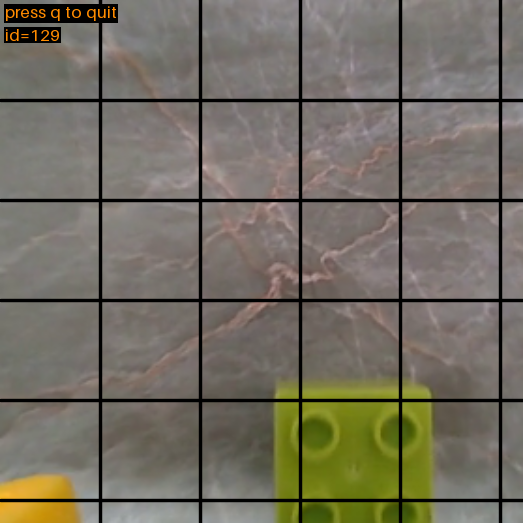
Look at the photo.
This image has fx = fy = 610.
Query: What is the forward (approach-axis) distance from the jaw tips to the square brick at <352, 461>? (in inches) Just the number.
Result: 1.0
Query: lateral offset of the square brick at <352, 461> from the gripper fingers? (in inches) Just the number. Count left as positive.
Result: -0.2
